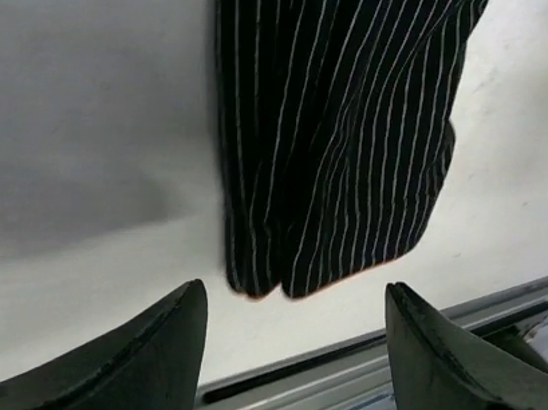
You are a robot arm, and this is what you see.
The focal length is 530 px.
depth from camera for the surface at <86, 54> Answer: 0.126 m
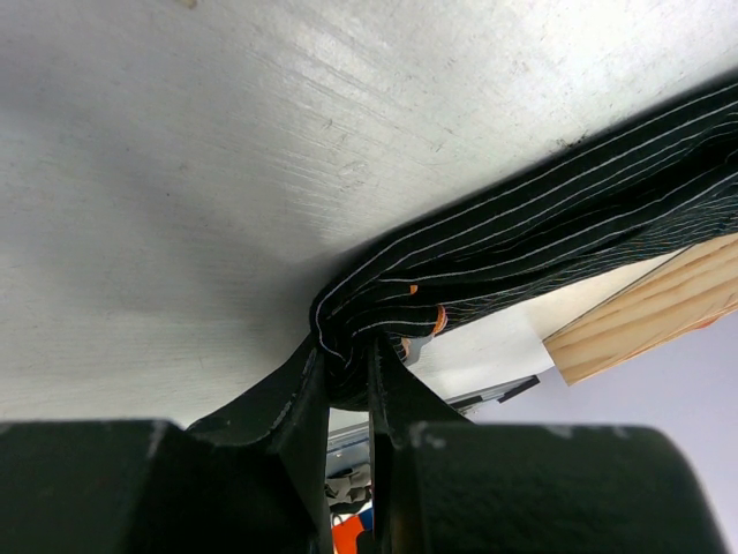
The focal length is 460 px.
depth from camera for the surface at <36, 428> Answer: 0.033 m
